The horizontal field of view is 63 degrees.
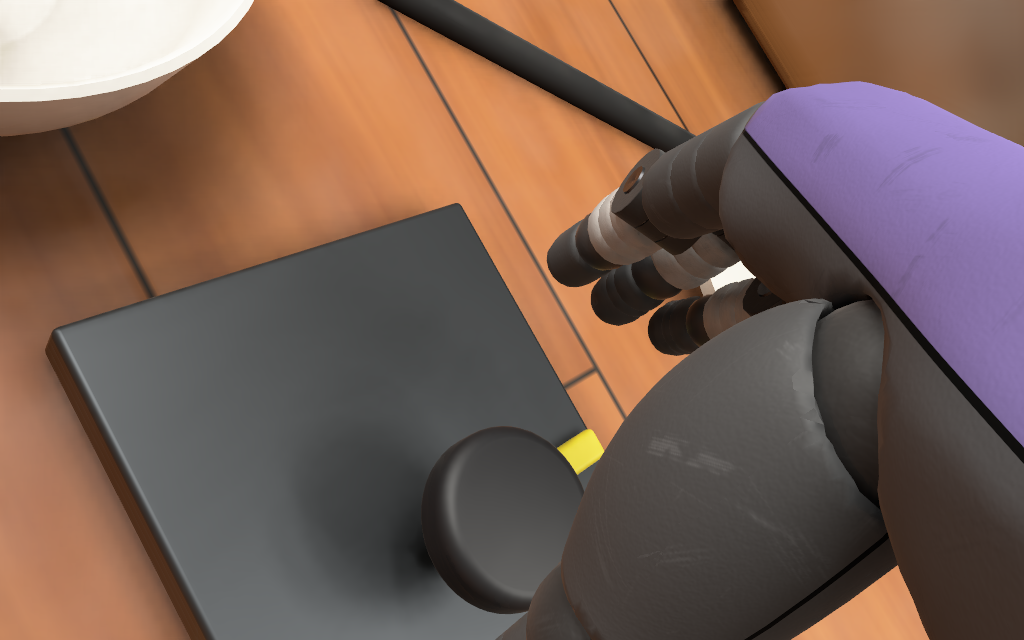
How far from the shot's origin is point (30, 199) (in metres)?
0.213

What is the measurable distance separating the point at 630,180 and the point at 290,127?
13.9cm

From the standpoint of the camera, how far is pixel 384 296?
0.244 m

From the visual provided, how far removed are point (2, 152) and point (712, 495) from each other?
0.207 m

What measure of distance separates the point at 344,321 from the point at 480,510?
0.072 meters

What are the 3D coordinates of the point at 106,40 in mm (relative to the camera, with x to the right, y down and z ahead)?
(-109, -75, 226)

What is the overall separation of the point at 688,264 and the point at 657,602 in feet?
0.363

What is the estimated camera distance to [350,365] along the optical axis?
0.229 m

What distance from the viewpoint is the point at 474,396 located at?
24.8cm

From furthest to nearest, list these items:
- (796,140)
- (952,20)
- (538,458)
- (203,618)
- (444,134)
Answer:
(952,20) → (444,134) → (538,458) → (203,618) → (796,140)

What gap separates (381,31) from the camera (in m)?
0.306

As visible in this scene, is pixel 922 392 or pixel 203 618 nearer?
pixel 922 392

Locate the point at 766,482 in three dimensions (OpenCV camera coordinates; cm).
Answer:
(2.4, 1.5, 8.0)

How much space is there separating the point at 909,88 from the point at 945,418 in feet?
1.278

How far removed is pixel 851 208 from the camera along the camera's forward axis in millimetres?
90

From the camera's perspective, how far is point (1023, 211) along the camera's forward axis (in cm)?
7.2

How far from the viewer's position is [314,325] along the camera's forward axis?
0.747 ft

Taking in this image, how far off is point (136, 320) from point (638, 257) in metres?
0.120

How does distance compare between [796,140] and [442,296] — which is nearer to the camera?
[796,140]

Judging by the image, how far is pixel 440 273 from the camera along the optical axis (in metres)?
0.259

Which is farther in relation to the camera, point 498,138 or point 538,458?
point 498,138

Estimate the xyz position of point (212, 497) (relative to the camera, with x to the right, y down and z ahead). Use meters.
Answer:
(-0.070, 0.041, 0.195)

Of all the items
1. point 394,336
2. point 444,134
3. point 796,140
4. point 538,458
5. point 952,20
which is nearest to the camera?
point 796,140
